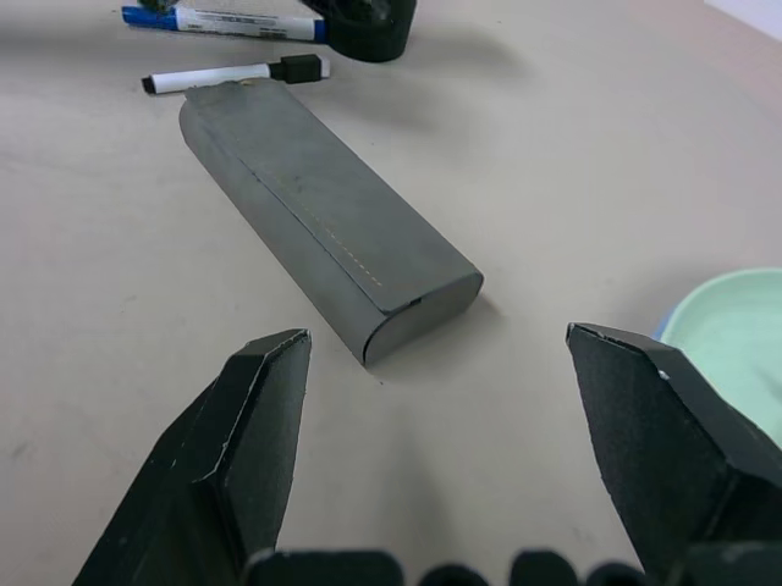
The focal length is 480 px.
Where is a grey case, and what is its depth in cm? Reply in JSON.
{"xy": [324, 202], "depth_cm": 17.4}
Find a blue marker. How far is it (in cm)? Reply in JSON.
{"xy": [226, 21], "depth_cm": 28.6}
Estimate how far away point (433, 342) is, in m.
0.180
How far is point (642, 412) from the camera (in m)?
0.075
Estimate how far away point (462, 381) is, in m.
0.173
